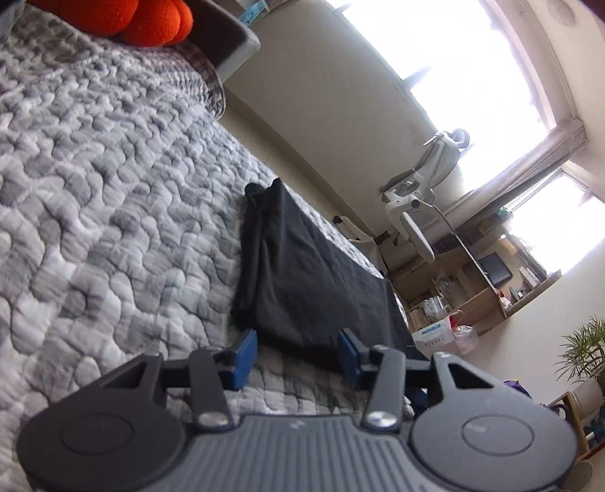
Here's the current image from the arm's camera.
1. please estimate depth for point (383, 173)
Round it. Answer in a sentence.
It's 90in away.
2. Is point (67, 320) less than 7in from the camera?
yes
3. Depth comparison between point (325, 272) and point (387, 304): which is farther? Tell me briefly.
point (387, 304)
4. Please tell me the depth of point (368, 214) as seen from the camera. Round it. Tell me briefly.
Somewhere near 98in.
